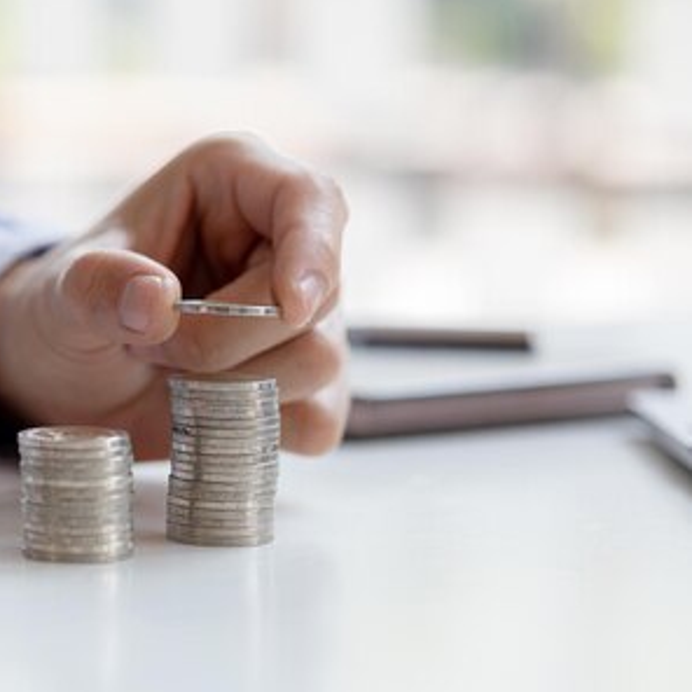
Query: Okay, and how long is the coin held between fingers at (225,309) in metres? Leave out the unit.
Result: 0.023
